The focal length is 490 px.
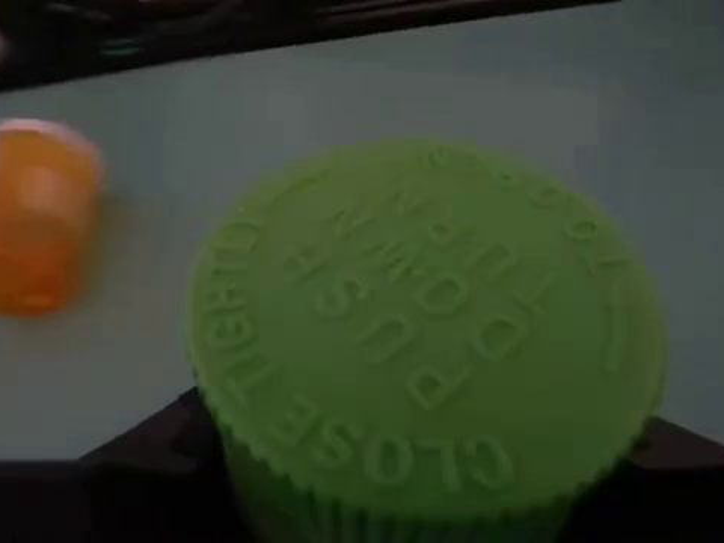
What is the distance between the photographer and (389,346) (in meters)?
0.053

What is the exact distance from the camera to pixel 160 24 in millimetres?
279

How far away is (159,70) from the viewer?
0.890 ft

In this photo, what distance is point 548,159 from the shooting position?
0.191m

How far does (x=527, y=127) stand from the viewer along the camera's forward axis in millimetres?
204

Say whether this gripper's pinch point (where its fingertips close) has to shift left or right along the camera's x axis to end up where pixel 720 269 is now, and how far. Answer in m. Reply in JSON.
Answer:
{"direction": "right", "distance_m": 0.105}

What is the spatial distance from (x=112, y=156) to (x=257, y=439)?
8.78 inches

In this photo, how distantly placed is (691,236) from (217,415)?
167mm

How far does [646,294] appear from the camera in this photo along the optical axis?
0.186 ft

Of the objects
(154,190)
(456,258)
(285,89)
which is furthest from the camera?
(285,89)

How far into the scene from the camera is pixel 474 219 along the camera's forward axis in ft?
0.202

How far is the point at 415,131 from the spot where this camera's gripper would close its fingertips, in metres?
0.130

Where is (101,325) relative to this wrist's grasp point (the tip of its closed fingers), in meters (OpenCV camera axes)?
(-0.097, -0.001, 0.058)

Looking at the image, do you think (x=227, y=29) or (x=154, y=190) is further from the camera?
(x=227, y=29)

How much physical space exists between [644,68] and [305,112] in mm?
151

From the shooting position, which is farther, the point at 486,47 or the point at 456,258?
the point at 486,47

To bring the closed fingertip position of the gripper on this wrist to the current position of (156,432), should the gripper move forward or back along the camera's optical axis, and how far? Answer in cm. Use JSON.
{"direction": "back", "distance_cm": 4.6}

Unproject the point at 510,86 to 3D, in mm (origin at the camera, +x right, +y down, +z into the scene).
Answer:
(66, -83, 222)

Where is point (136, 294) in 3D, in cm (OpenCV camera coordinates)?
(-8.3, 0.9, 17.5)

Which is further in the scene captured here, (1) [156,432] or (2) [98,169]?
(2) [98,169]

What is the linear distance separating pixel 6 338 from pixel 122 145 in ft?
0.353

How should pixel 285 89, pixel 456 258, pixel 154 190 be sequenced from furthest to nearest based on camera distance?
1. pixel 285 89
2. pixel 154 190
3. pixel 456 258

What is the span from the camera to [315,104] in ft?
0.760

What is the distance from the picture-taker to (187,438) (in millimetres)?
62

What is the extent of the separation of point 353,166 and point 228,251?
21mm

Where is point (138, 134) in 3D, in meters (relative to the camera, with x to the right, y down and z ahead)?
(-0.111, -0.068, 0.236)
